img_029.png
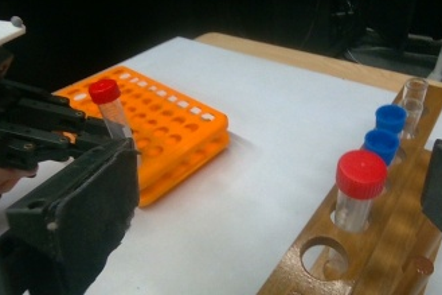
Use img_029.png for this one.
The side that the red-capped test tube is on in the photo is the right.
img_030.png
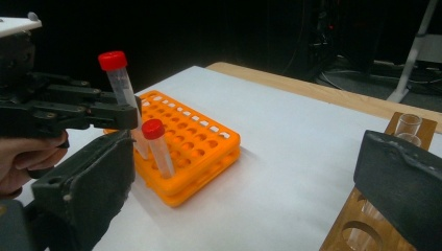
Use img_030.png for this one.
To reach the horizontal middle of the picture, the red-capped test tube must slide right.
